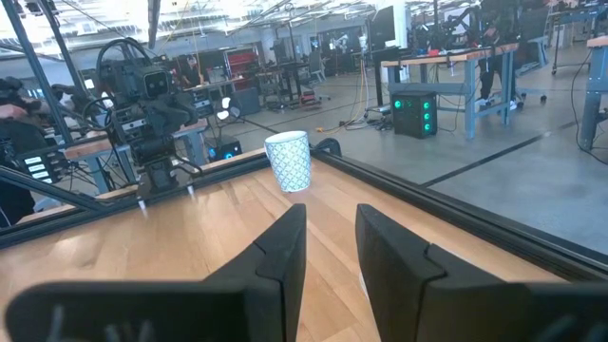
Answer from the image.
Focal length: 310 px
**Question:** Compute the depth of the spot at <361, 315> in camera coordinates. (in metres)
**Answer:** Roughly 0.289 m.

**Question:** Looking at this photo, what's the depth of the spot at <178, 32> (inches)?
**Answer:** I'd estimate 152.2 in.

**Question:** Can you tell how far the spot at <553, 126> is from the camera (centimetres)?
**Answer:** I'd say 290.9 cm.

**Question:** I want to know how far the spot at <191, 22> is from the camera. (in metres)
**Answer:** 3.877 m from the camera.

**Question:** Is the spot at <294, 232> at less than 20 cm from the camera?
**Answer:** yep

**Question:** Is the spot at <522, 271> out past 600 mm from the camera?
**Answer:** nope

